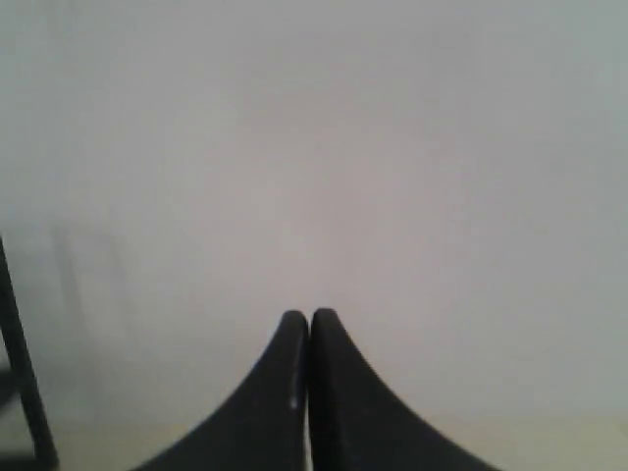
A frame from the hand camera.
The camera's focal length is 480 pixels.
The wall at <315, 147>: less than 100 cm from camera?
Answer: Yes
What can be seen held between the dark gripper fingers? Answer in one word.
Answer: Nothing
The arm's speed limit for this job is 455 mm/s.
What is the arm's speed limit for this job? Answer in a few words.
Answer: 455 mm/s
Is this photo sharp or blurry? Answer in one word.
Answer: Blurry
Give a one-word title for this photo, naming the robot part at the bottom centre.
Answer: Gripper
